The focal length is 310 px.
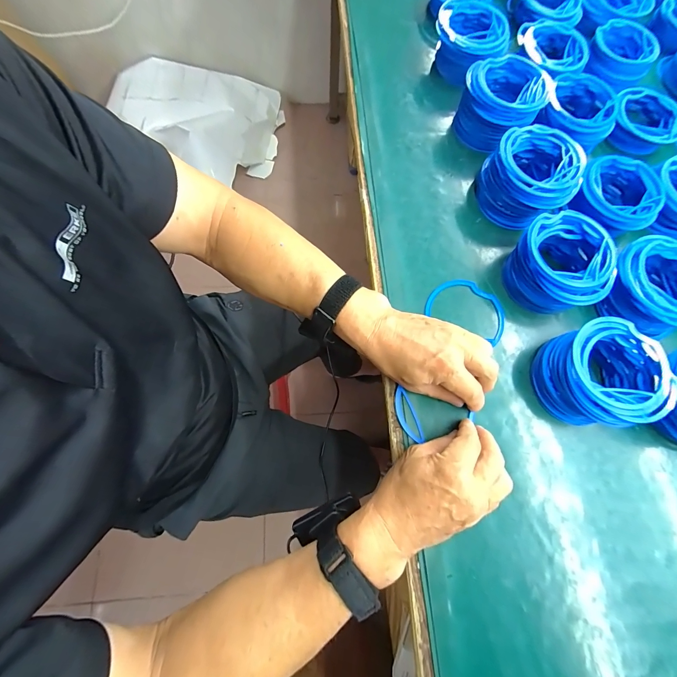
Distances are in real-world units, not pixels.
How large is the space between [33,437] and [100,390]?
0.171 feet

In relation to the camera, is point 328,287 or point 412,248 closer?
point 328,287

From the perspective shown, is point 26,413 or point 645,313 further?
point 645,313

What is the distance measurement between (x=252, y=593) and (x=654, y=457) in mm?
431

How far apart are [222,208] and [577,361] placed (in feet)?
1.287

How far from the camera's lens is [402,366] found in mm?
299

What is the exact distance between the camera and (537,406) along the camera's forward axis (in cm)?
34.7

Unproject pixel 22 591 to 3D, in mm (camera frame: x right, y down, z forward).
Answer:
(-181, 144, 178)

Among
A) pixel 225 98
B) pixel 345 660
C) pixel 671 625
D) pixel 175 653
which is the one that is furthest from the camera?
pixel 225 98

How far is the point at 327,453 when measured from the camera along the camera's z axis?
56.5 centimetres

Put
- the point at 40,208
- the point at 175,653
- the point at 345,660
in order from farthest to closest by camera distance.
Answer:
1. the point at 345,660
2. the point at 175,653
3. the point at 40,208

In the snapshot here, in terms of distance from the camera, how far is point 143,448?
0.297 meters

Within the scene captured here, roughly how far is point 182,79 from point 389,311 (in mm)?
1541

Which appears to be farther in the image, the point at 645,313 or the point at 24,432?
the point at 645,313

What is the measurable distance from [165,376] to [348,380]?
0.797 m

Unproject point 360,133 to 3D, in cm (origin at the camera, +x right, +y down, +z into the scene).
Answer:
(3.1, -29.2, 44.1)

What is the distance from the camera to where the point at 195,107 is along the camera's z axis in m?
1.242

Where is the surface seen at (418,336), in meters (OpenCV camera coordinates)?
(0.078, -0.002, 0.301)

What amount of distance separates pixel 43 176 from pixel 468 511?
38.5 centimetres

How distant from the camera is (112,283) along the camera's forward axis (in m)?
0.251

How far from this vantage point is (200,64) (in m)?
1.263

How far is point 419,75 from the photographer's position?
502mm

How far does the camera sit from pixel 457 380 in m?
0.289
